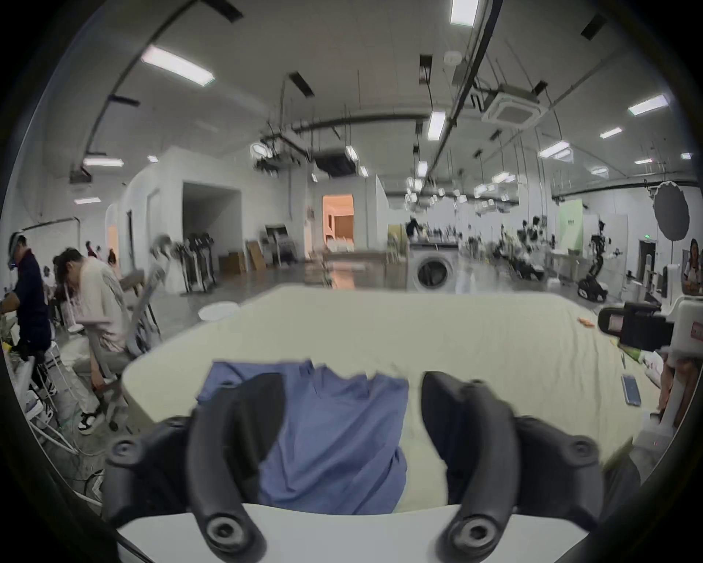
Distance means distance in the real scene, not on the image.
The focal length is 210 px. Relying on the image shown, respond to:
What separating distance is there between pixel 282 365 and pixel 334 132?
8953 millimetres

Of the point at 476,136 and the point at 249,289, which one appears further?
the point at 476,136

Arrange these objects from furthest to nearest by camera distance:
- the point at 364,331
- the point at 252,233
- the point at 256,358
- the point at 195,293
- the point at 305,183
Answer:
the point at 305,183 → the point at 252,233 → the point at 195,293 → the point at 364,331 → the point at 256,358

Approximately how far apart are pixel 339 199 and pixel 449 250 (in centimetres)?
597.9

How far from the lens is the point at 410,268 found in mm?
2316

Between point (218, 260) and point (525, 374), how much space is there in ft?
22.615

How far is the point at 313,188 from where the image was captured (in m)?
7.215

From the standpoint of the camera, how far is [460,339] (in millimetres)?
640

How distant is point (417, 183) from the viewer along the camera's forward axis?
26.847 feet

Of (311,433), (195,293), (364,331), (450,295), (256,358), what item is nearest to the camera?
(311,433)

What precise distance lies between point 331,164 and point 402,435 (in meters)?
6.828

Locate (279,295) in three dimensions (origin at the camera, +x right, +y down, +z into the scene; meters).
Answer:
(-0.433, 0.081, 1.180)

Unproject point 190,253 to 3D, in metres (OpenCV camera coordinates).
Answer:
(-3.056, -0.539, 3.140)

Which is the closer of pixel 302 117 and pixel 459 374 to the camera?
pixel 459 374

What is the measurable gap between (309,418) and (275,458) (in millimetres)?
104

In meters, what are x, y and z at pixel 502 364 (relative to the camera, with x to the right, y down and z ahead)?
(0.436, 0.240, 0.469)

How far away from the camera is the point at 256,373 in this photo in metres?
0.469

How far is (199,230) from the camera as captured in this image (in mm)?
5454

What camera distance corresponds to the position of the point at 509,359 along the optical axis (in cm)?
48.7

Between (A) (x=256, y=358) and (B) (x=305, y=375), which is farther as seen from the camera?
(A) (x=256, y=358)

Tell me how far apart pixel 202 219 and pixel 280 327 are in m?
6.803

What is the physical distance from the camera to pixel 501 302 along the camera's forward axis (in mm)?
955

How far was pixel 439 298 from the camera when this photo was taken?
3.603 feet
